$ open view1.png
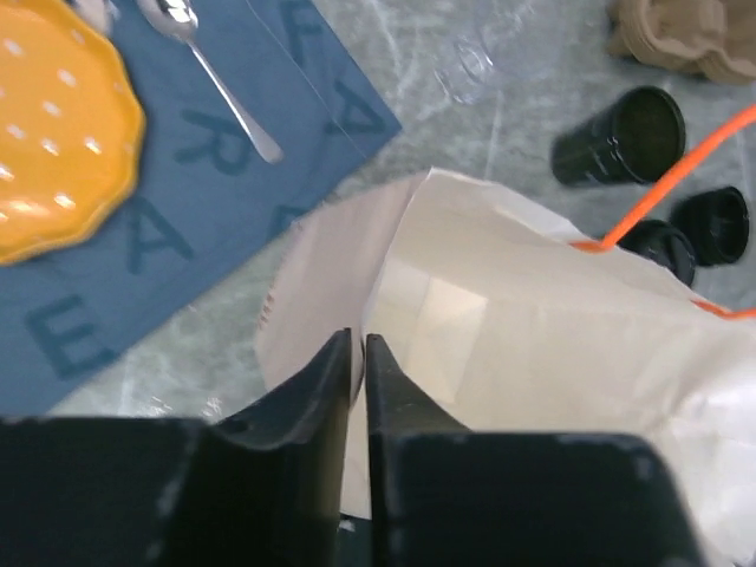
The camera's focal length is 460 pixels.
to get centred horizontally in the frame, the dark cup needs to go left.
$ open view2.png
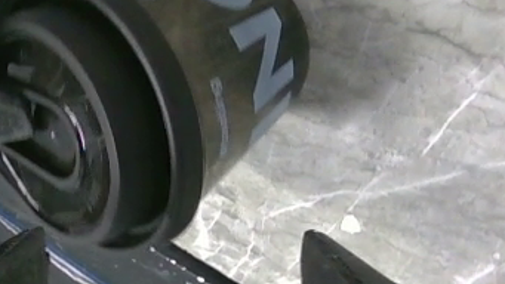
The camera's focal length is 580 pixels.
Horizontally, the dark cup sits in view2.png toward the left.
